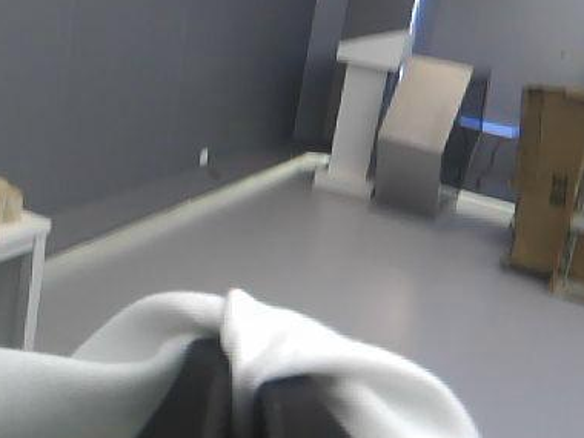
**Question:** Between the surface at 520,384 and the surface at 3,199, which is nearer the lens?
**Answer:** the surface at 3,199

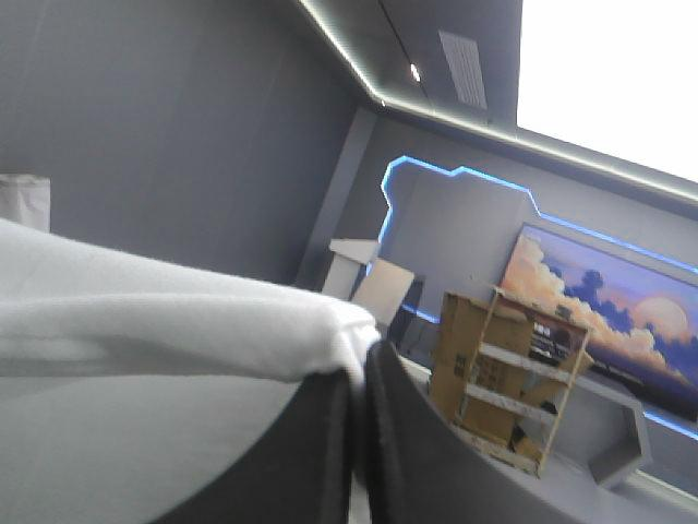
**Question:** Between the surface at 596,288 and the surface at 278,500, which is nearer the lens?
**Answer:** the surface at 278,500

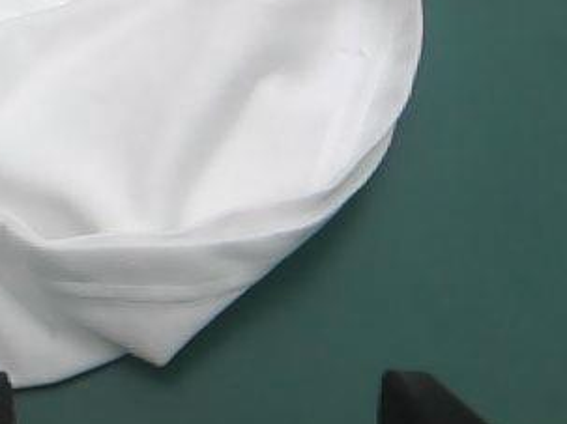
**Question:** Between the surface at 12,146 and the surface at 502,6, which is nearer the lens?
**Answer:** the surface at 12,146

